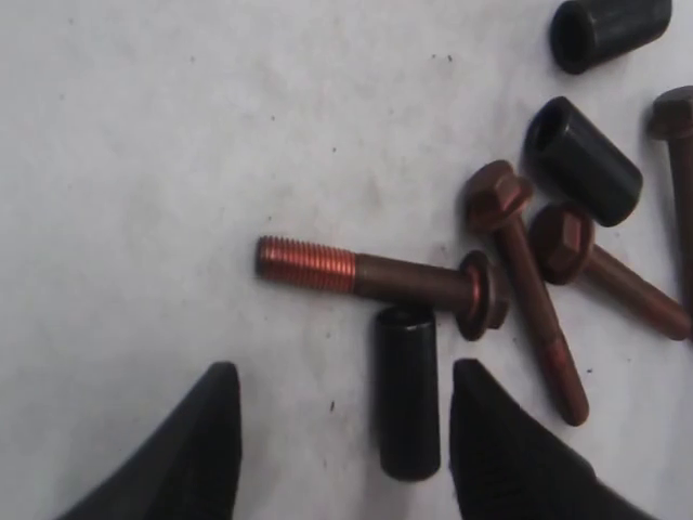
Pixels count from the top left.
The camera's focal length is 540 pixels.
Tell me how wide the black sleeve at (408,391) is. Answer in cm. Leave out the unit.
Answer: 1.7
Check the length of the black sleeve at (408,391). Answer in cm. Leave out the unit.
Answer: 4.2
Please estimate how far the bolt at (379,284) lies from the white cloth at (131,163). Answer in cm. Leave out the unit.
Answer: 6.2
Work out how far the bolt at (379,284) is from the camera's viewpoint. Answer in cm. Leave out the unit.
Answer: 12.9
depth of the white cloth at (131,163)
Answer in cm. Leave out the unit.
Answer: 11.4
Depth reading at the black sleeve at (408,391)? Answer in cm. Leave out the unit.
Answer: 12.8
